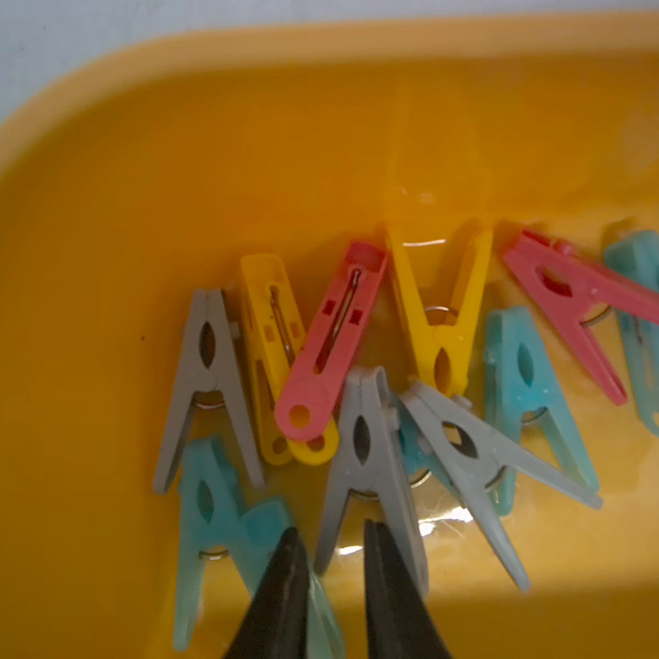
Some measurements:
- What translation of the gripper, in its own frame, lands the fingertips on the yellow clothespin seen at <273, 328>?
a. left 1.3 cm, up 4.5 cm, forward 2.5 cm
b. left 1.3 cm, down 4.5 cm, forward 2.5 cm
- a. left 1.3 cm, up 4.5 cm, forward 2.5 cm
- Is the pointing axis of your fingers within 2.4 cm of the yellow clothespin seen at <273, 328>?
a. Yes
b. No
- b. No
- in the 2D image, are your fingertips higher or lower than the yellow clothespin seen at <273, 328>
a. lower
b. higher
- a. lower
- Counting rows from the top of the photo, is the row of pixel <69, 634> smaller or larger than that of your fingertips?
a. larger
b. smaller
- a. larger
